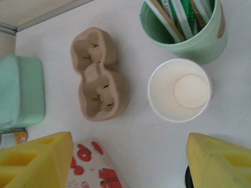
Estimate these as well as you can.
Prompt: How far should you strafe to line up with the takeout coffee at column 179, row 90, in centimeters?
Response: right 9.1 centimeters

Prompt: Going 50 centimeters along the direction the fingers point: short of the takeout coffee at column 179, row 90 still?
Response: no

